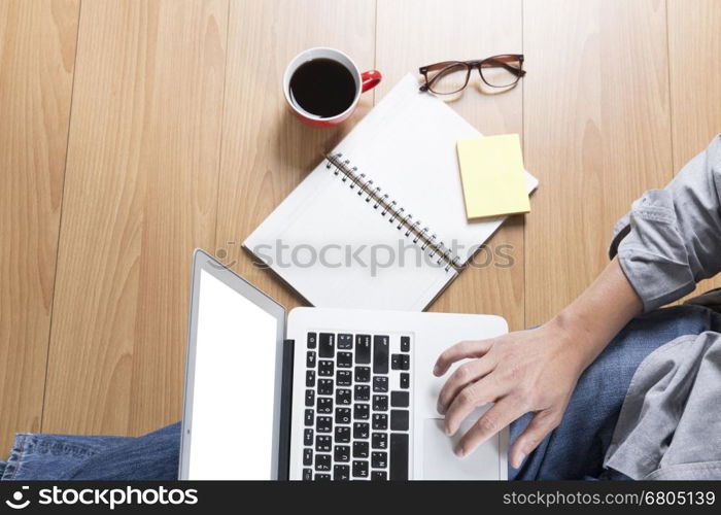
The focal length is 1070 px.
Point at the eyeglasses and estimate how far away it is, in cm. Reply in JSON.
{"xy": [461, 73], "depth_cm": 128.5}
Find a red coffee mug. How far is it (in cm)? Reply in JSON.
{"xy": [340, 59], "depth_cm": 122.0}
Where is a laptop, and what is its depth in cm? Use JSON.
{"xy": [318, 388], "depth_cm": 112.5}
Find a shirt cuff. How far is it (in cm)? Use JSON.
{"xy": [653, 250], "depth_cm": 108.9}
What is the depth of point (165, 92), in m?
1.288
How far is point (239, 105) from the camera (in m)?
1.285
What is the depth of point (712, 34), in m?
1.293
